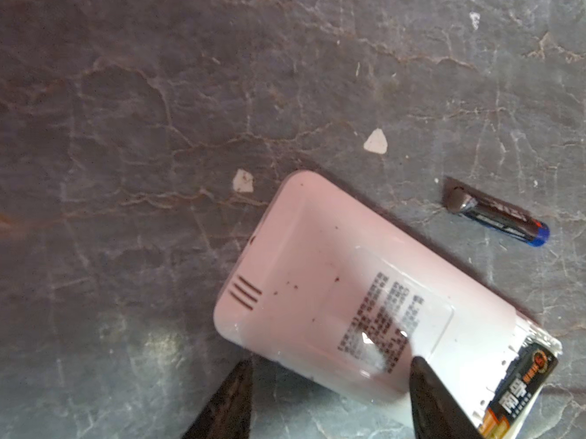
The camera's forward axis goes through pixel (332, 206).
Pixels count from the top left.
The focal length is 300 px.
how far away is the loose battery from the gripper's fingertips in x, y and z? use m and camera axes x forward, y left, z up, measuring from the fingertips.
[0.016, -0.063, 0.047]
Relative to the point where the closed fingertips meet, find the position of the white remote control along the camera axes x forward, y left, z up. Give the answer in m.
[-0.003, -0.005, 0.032]
